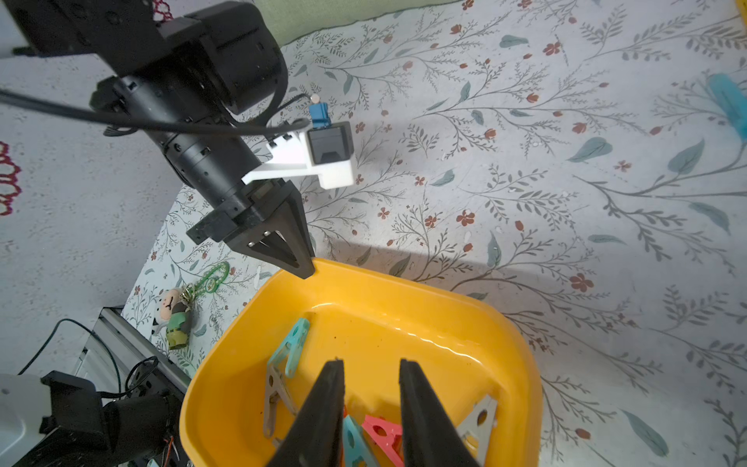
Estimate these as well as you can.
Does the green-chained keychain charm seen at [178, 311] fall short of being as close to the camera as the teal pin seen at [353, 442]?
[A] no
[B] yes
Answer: [B]
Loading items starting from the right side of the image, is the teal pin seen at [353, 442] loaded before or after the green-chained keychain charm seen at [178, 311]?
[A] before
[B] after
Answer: [A]
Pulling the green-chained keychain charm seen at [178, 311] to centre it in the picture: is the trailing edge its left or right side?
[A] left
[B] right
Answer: [A]
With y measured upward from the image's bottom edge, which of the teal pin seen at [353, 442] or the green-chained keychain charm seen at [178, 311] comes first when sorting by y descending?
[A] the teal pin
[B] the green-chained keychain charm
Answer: [B]
